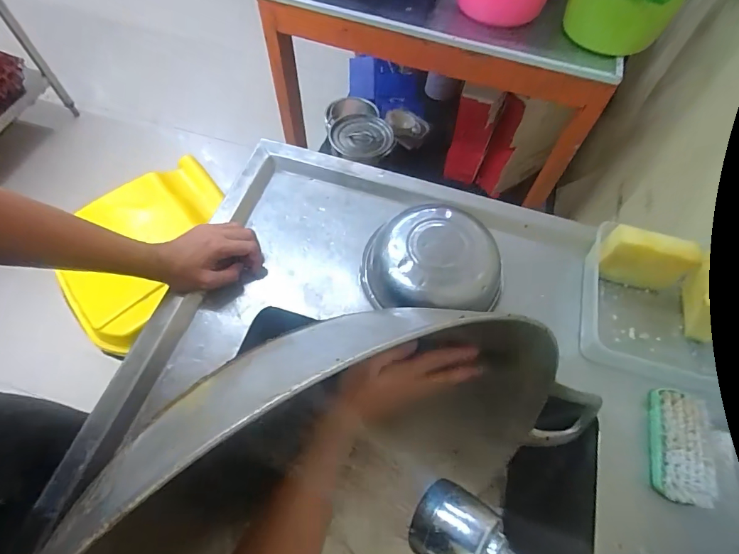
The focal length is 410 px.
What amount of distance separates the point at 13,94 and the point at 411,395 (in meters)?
1.897

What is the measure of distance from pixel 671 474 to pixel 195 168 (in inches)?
42.72

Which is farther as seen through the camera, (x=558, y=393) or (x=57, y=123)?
(x=57, y=123)

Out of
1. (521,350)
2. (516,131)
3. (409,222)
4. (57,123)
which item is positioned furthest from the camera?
(57,123)

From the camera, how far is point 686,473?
0.453 metres

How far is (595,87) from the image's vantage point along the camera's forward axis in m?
0.834

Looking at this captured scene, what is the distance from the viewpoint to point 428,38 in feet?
2.884

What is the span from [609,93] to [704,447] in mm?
678

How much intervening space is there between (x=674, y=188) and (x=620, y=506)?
970 mm

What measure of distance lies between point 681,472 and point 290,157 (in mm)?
660

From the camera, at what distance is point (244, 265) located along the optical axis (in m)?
0.560

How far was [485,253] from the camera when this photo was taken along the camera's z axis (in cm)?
53.1

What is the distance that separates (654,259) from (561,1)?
2.051 ft

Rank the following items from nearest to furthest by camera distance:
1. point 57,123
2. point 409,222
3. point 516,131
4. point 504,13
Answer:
point 409,222
point 504,13
point 516,131
point 57,123

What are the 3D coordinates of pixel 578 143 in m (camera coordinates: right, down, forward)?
(0.488, -0.312, 0.967)

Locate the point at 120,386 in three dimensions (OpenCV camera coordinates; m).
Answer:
(-0.292, 0.128, 0.484)

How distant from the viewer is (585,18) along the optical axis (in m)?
0.806

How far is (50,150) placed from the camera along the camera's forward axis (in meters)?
1.802

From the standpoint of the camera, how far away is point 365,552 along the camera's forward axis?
604 mm

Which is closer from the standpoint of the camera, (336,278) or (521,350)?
(521,350)

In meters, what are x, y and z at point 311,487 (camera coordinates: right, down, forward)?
(-0.049, 0.180, 0.353)

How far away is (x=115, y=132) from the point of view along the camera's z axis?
1.859 meters

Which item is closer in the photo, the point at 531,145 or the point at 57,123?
the point at 531,145
